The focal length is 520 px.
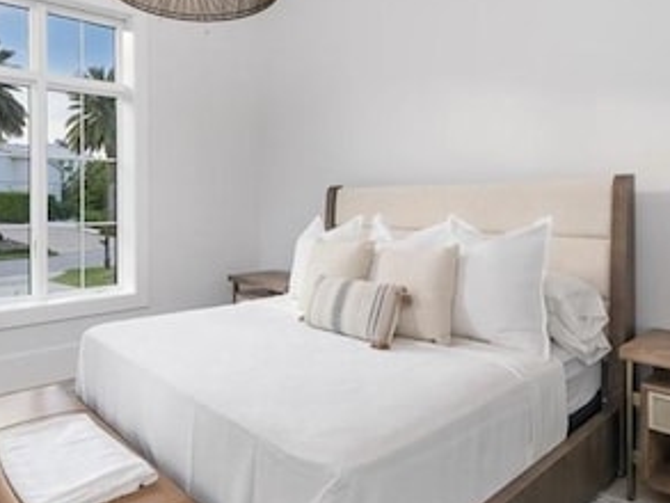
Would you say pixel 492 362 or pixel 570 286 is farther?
pixel 570 286

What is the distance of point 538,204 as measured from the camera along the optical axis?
2711 mm

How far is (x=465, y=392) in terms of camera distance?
1698 mm

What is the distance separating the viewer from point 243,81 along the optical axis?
4.15 meters

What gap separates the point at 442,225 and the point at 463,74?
40.0 inches

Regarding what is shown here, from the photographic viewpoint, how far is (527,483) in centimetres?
181

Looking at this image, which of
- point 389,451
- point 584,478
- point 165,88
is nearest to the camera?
point 389,451

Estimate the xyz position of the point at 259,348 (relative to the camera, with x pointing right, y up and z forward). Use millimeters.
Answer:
(-306, -350, 1995)

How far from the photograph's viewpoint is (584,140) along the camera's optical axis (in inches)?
108

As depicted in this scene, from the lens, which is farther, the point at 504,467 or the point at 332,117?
the point at 332,117

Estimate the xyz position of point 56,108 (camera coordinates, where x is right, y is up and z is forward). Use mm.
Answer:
(-1916, 981, 3250)

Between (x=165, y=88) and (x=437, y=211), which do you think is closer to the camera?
(x=437, y=211)

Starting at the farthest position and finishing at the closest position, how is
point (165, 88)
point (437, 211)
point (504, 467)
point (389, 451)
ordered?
1. point (165, 88)
2. point (437, 211)
3. point (504, 467)
4. point (389, 451)

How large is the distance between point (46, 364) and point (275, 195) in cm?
210

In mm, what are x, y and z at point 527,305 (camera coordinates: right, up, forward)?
(718, -187, 2201)

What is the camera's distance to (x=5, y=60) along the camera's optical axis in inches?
118

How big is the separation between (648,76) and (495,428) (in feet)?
5.98

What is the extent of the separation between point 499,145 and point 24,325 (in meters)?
3.06

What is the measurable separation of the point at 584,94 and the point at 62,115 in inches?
124

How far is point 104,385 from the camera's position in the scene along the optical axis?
199 centimetres

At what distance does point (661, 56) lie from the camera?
2488 millimetres

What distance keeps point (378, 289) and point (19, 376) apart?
7.88 ft

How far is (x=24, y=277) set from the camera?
325cm
